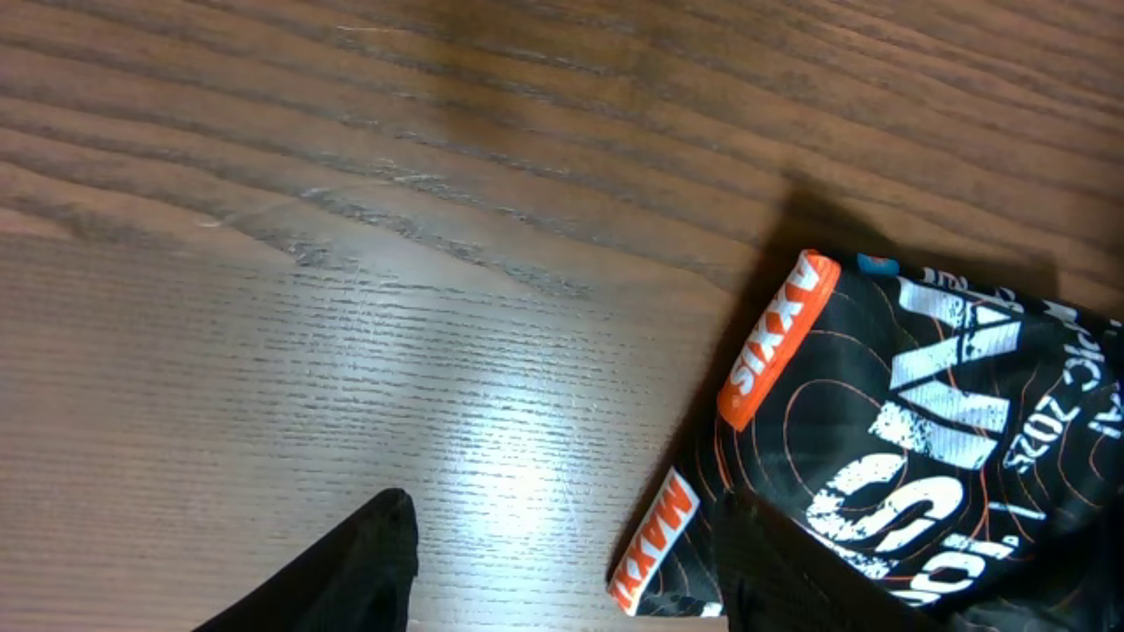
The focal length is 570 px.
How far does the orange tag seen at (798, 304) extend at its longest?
6 cm

